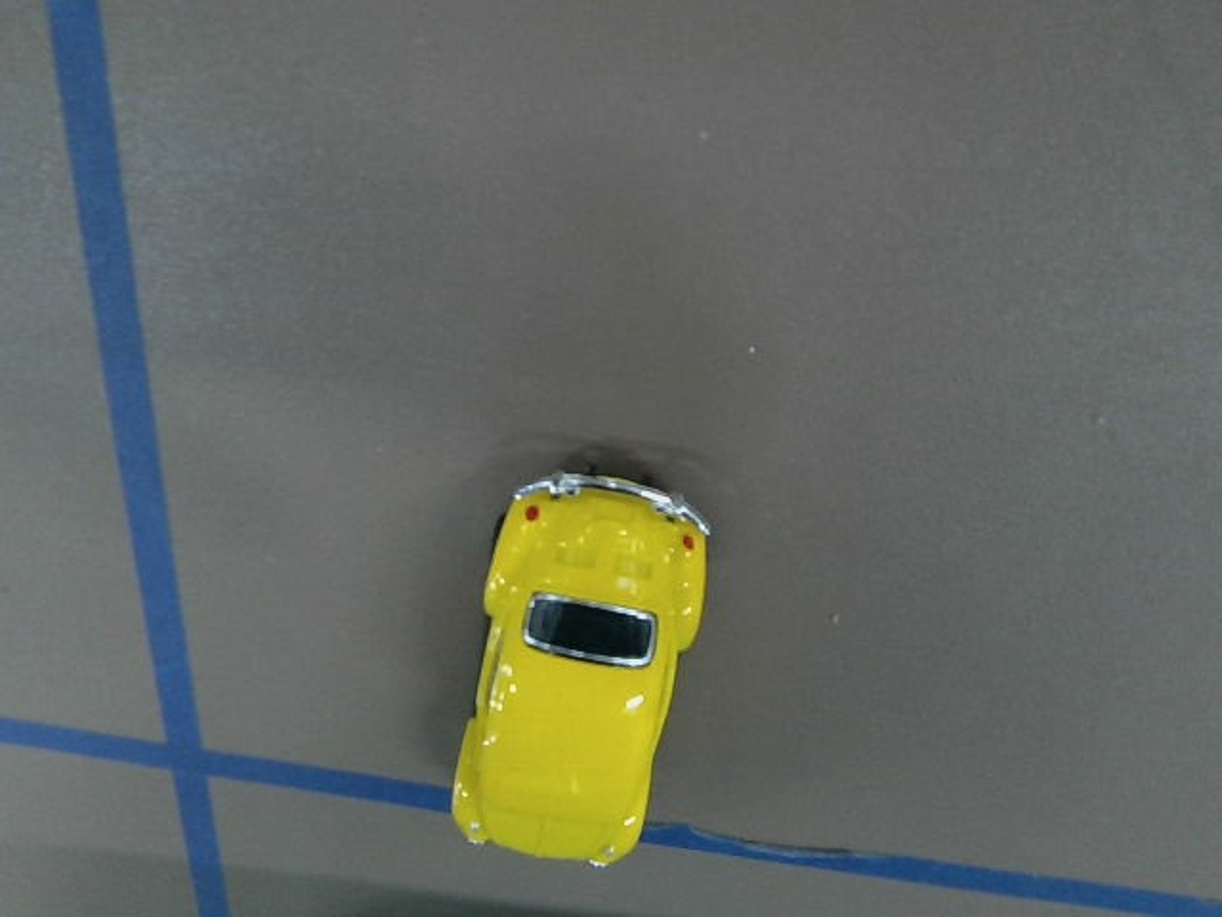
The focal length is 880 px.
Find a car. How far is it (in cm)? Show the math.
Pixel: (596, 574)
Endpoints: (542, 857), (618, 478)
Size in the image = √((618 - 542)² + (857 - 478)²) = 387 px
Real size ≈ 8.4 cm
Depth = focal length × real size / size in the image = 880 × 8.4 / 387 = 19.1 cm
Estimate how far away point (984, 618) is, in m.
0.210
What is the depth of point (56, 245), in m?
0.193
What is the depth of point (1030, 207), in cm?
16.8
